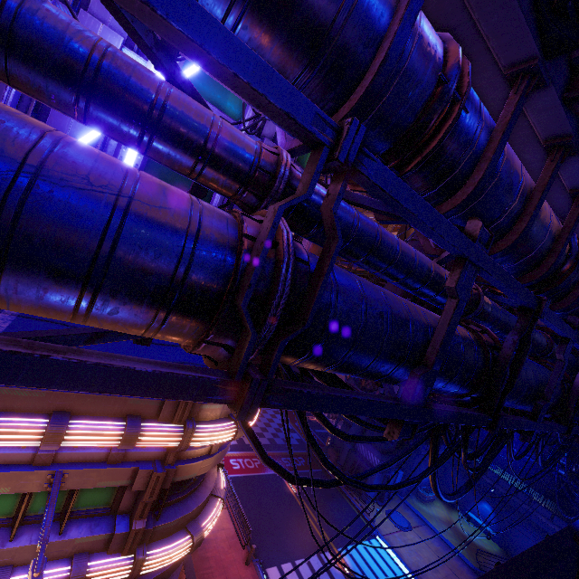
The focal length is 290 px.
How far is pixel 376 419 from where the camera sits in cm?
382

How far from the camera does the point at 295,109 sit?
205 centimetres

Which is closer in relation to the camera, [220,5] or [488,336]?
[220,5]

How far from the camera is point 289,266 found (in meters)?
2.48

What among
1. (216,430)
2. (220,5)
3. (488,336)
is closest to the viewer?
(220,5)

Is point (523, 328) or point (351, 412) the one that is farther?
point (523, 328)

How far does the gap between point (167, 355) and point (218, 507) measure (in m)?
10.8

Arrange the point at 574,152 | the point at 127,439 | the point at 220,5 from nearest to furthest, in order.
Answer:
the point at 220,5
the point at 574,152
the point at 127,439

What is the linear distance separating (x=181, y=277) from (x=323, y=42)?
2.28 m

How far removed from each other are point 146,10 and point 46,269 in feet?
5.17

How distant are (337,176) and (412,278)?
9.52 ft

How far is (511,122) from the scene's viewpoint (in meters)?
3.48

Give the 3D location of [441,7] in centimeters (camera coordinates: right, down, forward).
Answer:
(169, -314, 322)

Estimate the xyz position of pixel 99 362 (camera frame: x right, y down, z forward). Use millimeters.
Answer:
(-1164, 447, 1778)

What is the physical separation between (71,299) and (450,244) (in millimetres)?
3677

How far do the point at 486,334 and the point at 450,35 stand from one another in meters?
4.74

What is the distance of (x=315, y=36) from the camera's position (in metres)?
2.39

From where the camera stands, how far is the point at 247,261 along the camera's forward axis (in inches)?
94.0

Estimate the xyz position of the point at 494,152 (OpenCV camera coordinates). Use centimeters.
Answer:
(247, -165, 349)

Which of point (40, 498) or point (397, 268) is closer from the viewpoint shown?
point (397, 268)

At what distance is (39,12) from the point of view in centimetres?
204

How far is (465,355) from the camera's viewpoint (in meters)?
4.68

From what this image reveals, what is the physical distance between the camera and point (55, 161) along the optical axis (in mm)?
1789
